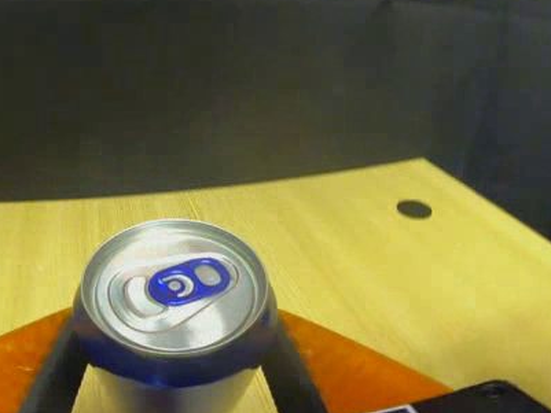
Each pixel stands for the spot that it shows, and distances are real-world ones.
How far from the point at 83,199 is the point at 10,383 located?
1.795 feet

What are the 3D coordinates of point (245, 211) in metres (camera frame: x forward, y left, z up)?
(0.636, 0.043, -0.009)

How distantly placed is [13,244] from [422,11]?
67.9 cm

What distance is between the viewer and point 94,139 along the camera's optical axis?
51.4 centimetres

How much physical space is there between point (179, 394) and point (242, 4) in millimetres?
465

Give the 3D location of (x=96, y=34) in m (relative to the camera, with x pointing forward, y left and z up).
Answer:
(0.411, 0.190, 0.208)

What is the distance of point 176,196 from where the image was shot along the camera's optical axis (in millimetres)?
640

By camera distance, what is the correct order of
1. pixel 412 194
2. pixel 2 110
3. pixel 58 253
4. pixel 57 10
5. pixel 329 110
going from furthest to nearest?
pixel 412 194, pixel 329 110, pixel 58 253, pixel 2 110, pixel 57 10

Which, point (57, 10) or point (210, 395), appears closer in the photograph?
point (210, 395)

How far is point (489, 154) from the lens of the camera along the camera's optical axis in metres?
0.876

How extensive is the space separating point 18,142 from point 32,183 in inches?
3.12

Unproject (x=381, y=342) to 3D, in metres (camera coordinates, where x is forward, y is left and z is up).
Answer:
(0.455, -0.121, -0.171)

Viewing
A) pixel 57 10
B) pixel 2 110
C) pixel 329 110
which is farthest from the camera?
pixel 329 110

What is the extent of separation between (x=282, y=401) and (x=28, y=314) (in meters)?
0.400

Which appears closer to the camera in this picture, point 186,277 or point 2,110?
point 186,277

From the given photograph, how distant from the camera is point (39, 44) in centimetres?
39.3

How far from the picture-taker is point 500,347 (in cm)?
44.8

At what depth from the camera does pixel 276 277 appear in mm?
531

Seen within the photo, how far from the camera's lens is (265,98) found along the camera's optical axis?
564 millimetres

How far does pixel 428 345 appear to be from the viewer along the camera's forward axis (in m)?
0.452

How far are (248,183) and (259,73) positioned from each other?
206 mm

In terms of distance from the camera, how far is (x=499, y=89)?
75.2cm

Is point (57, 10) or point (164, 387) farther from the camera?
point (57, 10)
